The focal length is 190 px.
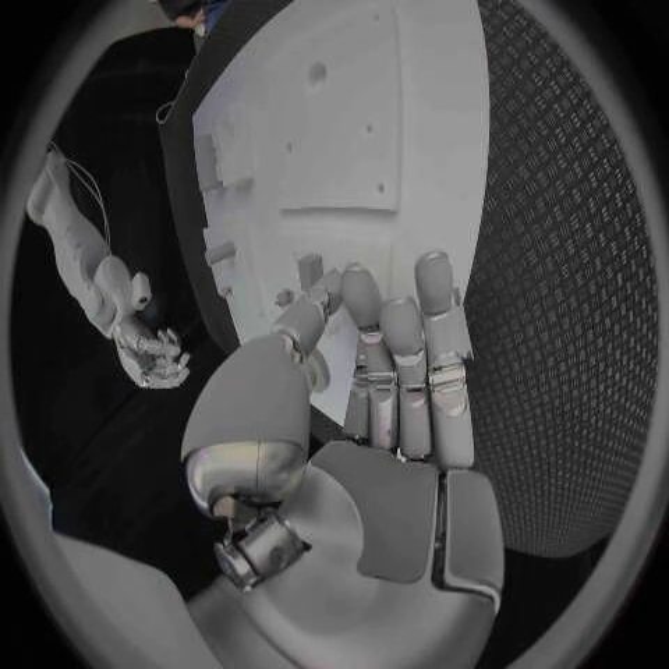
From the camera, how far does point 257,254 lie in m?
0.209

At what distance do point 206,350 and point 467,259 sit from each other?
1.476 m

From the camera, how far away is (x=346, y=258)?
135mm

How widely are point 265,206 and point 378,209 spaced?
0.402 feet

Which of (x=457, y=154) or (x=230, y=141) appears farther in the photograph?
(x=230, y=141)

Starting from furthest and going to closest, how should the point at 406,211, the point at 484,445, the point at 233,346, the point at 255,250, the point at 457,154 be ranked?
the point at 233,346, the point at 255,250, the point at 484,445, the point at 406,211, the point at 457,154

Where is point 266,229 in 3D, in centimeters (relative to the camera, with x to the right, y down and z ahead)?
(-7.5, -9.1, 18.3)

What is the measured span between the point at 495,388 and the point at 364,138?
0.564ft

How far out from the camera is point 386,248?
116mm

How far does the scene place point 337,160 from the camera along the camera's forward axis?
107 mm

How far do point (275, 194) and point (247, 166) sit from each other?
0.153 ft

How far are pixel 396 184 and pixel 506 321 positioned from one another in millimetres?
101

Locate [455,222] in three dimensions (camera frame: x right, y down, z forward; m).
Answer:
(0.071, -0.054, 0.093)

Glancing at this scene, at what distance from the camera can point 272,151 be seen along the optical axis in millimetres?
135

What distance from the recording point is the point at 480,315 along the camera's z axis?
0.107 meters

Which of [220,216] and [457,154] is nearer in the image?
[457,154]

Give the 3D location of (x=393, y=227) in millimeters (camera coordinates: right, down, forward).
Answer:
(38, -57, 116)

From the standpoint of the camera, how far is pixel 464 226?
9.1cm

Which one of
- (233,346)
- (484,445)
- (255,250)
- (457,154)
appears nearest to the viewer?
(457,154)

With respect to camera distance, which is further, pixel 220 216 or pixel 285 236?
pixel 220 216

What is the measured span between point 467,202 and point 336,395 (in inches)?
8.28

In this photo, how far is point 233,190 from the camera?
0.628 feet

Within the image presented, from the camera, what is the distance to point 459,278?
10.5 centimetres
